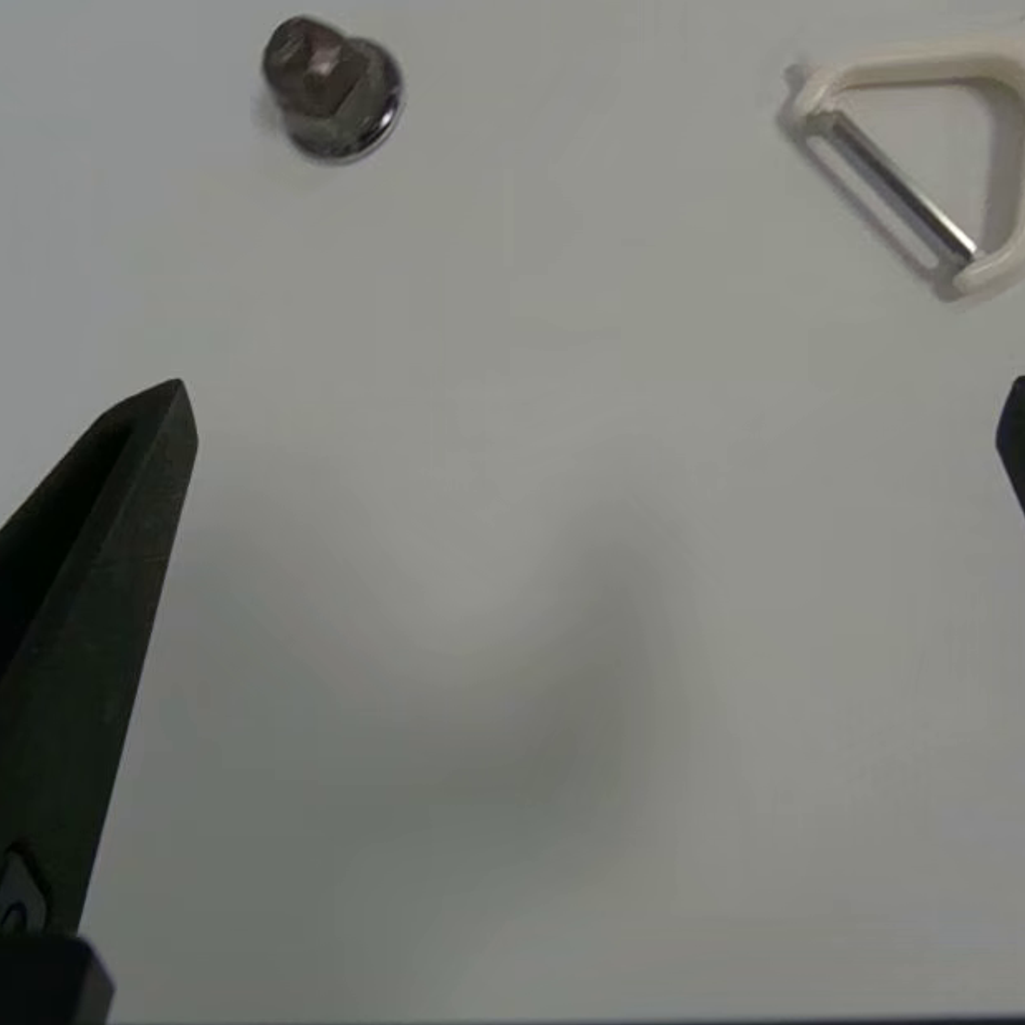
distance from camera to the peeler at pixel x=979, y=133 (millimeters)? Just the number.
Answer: 248
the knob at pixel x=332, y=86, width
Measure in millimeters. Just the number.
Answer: 37
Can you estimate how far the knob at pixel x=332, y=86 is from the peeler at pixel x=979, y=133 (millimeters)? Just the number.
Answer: 158
